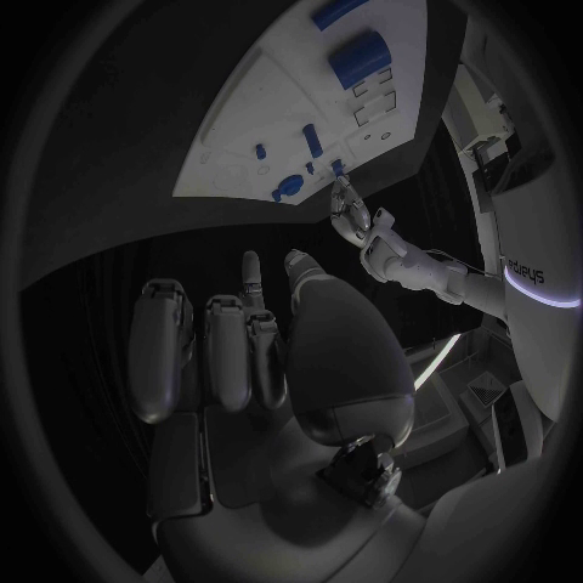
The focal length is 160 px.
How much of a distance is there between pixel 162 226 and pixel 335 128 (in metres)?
0.358

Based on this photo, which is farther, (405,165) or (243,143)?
(405,165)

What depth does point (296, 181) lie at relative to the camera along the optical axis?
0.327 meters

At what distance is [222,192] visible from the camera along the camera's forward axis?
10.75 inches

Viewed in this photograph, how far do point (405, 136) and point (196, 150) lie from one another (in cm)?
42.4

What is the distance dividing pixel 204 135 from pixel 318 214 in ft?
2.164

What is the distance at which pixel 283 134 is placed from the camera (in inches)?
7.16

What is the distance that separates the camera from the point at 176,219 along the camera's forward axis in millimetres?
278

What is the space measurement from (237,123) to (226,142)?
0.026 meters

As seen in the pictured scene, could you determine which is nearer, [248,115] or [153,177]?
[248,115]

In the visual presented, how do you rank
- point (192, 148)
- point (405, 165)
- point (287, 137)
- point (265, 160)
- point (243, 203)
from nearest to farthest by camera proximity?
point (192, 148)
point (287, 137)
point (265, 160)
point (243, 203)
point (405, 165)

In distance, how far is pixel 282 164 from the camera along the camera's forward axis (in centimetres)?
26.5

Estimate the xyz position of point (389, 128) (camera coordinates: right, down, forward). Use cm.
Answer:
(19.4, -24.9, 21.7)

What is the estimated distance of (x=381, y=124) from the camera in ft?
0.676

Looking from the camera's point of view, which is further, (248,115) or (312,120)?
(312,120)

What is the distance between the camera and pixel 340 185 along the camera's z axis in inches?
13.50

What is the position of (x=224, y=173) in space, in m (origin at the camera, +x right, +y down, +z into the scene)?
(-0.102, -0.151, 0.225)

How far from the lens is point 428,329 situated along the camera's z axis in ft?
3.794

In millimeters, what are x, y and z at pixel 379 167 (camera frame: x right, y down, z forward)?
(286, -309, 407)

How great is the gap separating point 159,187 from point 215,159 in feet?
0.305

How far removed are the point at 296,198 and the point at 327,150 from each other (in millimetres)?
199

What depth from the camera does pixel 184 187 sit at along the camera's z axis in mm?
206

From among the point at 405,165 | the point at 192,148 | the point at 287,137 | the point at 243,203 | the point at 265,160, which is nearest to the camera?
the point at 192,148
